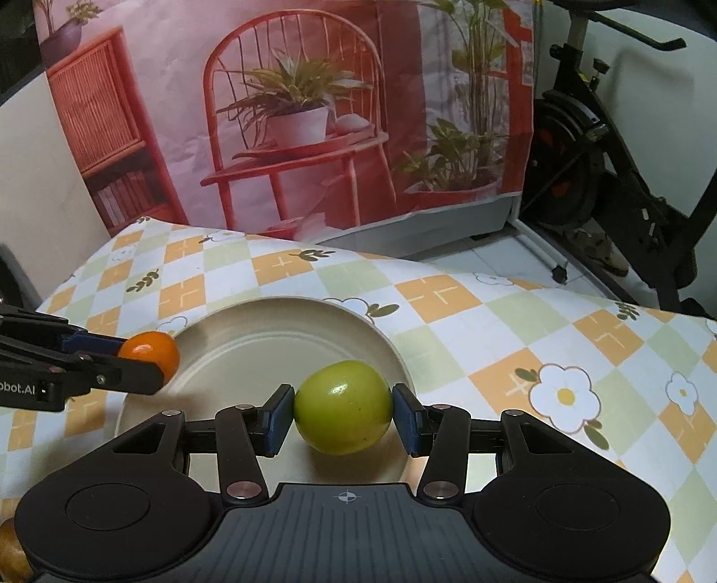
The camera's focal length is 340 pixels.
(1) What's the grasp width for the green fruit? Give it in centimetres.
Solution: 4.1
(2) how far is the green fruit at (344, 403) from the exercise bike at (568, 189) in real life
Give it in centimetres.
Solution: 112.8
(3) i need the depth for the exercise bike at (568, 189)
Give it in centimetres.
Solution: 85.6
(4) Which one's further back, the orange at (150, 347) or the green fruit?
Solution: orange
